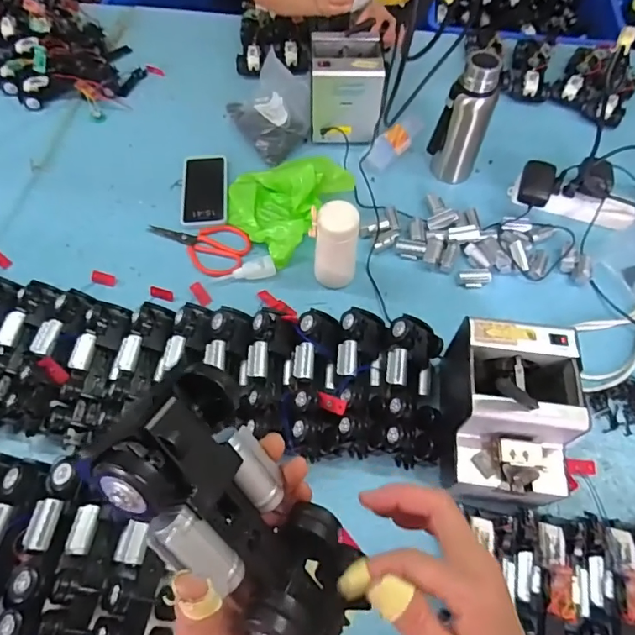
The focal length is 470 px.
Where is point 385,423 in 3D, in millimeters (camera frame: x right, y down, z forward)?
(87, 135, 602)

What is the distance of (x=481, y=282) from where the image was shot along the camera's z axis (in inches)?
29.09

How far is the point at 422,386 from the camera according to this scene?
646 mm

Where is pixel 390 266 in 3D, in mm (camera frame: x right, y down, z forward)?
(116, -81, 759)

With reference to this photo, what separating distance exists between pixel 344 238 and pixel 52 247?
0.487 meters

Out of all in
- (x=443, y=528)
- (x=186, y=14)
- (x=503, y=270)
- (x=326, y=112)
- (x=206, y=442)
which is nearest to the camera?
(x=206, y=442)

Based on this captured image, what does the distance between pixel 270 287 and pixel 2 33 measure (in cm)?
85.5

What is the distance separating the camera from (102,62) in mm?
966

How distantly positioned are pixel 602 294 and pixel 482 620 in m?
0.642

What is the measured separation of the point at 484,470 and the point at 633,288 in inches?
16.38

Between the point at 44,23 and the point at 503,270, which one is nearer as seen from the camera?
the point at 503,270

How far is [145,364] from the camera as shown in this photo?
0.646m

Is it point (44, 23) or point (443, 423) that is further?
point (44, 23)

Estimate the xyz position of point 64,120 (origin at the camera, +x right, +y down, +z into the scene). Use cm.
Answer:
(-48.6, -37.8, 91.0)

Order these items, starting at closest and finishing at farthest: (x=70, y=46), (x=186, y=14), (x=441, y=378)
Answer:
(x=441, y=378)
(x=70, y=46)
(x=186, y=14)

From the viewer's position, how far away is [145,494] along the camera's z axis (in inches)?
7.95

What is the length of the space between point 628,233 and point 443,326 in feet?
1.166

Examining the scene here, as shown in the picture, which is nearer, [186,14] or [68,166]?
[68,166]

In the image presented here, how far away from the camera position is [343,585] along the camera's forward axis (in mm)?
255

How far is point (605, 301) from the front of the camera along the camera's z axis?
0.728m

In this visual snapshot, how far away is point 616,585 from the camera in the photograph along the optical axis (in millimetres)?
508

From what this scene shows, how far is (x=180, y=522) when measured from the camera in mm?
221

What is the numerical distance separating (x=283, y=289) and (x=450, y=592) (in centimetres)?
54.6
